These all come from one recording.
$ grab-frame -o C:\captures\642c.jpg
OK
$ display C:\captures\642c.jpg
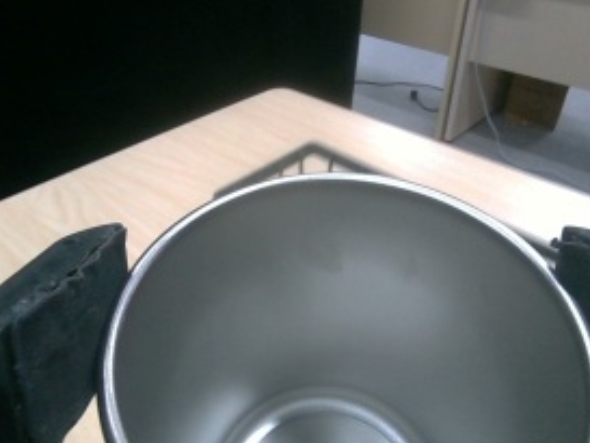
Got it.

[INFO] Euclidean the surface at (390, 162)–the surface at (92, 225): 31 centimetres
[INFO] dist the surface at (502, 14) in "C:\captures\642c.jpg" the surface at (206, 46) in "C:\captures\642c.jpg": 99 centimetres
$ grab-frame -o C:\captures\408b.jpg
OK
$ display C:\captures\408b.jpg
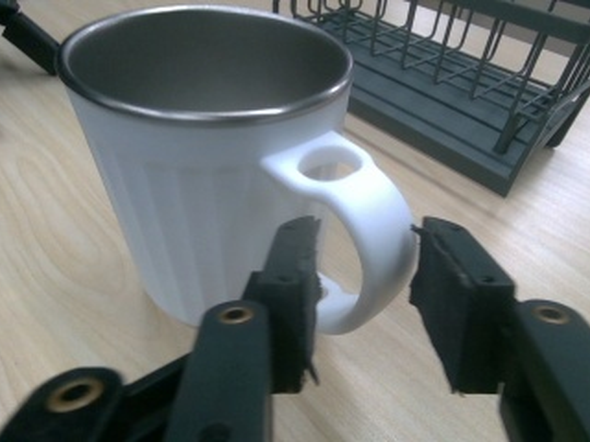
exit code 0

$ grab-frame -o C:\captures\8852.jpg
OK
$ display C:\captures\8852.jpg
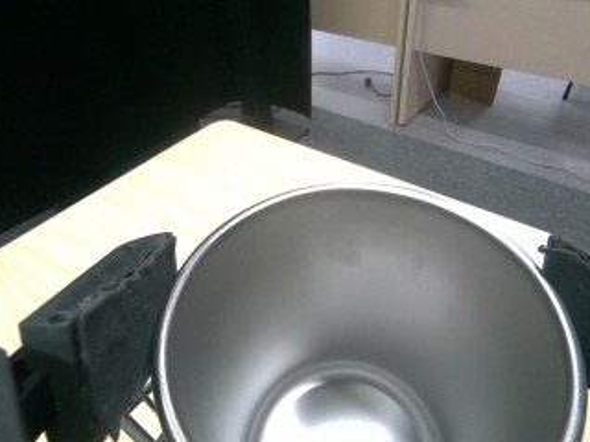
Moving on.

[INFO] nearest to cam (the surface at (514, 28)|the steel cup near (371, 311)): The steel cup near (371, 311)
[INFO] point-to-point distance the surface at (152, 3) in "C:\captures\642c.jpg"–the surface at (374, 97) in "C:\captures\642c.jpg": 138 centimetres
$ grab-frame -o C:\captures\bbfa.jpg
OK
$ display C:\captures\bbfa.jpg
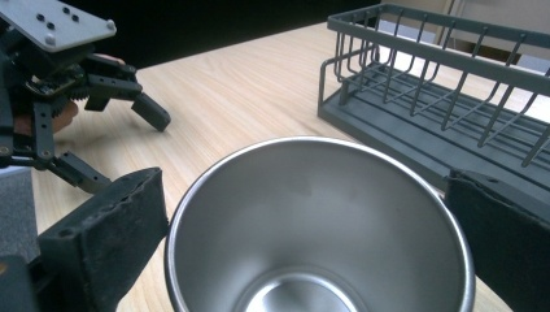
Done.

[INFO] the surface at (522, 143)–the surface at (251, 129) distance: 23 centimetres
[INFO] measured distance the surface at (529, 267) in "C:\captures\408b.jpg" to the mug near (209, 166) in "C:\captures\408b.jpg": 19 centimetres
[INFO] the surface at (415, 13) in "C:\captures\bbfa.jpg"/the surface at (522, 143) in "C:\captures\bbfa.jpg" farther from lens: The surface at (415, 13) in "C:\captures\bbfa.jpg"
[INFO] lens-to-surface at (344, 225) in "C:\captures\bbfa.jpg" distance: 11 centimetres
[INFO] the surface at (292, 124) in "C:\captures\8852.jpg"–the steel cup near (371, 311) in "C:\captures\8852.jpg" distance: 173 centimetres
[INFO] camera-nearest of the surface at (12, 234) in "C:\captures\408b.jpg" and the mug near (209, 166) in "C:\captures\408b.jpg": The mug near (209, 166) in "C:\captures\408b.jpg"
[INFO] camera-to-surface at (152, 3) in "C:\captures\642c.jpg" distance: 93 centimetres
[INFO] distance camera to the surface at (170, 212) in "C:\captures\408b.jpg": 10 centimetres
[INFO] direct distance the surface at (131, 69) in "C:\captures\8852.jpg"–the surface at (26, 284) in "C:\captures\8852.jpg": 68 centimetres
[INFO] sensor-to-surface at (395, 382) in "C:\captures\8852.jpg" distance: 10 centimetres
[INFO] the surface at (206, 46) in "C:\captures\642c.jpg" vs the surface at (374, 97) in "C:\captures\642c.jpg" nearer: The surface at (206, 46) in "C:\captures\642c.jpg"
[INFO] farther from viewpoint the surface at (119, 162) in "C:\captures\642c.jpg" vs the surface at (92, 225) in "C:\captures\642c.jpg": The surface at (119, 162) in "C:\captures\642c.jpg"
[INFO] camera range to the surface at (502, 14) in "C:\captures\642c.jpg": 148 centimetres
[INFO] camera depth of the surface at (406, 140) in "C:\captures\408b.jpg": 29 centimetres
